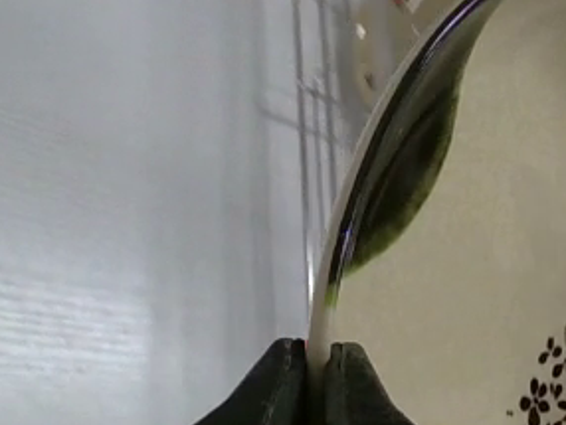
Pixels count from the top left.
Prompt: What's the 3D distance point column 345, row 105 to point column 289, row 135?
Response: That's roughly 64 millimetres.

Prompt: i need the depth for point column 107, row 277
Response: 364 millimetres or so.

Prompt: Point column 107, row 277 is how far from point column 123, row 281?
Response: Just about 8 millimetres.

